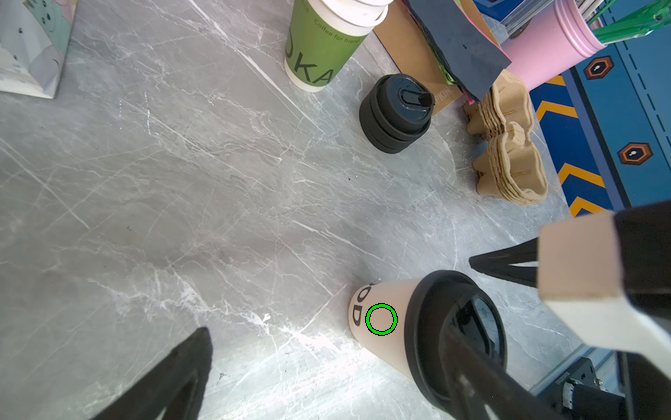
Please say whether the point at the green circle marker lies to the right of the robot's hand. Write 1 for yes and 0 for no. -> 1
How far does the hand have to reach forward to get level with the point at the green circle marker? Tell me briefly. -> Estimated 7.6 centimeters.
